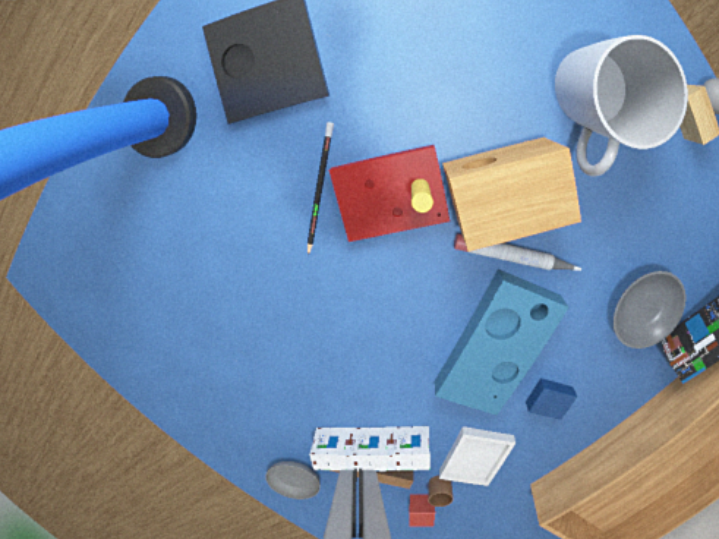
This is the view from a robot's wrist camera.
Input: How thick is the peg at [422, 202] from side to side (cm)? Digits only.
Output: 1.8
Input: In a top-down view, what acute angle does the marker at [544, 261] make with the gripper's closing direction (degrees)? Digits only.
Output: 10
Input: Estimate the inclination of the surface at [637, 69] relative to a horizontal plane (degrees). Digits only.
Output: 87
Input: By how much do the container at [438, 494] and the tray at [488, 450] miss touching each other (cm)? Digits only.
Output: 0.8
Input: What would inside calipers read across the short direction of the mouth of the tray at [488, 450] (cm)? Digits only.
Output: 6.6
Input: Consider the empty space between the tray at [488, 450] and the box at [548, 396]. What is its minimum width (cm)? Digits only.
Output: 6.1
